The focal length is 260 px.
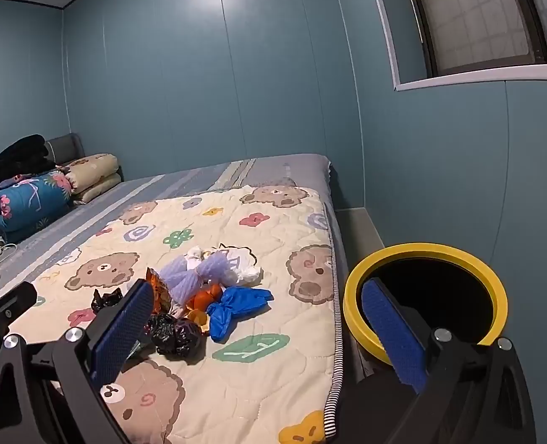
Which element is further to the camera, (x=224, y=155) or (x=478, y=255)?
(x=224, y=155)

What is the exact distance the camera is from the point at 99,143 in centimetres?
198.0

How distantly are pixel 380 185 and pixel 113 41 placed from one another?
247.9cm

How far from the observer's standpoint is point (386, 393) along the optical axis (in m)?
0.221

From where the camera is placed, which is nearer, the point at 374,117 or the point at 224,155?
the point at 374,117

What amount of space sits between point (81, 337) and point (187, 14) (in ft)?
7.317

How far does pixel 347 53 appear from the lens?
4.843 ft

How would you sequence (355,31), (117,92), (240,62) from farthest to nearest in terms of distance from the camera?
(117,92) > (240,62) > (355,31)

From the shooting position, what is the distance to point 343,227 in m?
1.708

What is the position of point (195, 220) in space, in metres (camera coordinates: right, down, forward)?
(-0.246, -0.003, 0.797)

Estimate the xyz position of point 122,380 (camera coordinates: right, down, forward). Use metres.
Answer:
(-0.206, 0.229, 0.265)

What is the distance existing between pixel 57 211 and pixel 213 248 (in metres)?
1.453

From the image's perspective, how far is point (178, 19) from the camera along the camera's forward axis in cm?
146.1

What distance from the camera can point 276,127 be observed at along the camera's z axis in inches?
69.88

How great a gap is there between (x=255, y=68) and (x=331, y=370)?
6.091ft

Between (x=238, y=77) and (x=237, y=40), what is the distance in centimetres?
30.0

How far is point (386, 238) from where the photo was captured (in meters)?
1.366

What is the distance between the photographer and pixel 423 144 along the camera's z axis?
0.733m

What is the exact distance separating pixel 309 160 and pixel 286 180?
60.7 cm

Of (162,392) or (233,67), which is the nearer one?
(162,392)

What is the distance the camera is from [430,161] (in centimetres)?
69.8

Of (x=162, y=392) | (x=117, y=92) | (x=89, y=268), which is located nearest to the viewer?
(x=162, y=392)

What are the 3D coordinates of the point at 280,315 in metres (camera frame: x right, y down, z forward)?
(0.011, 0.145, 0.379)
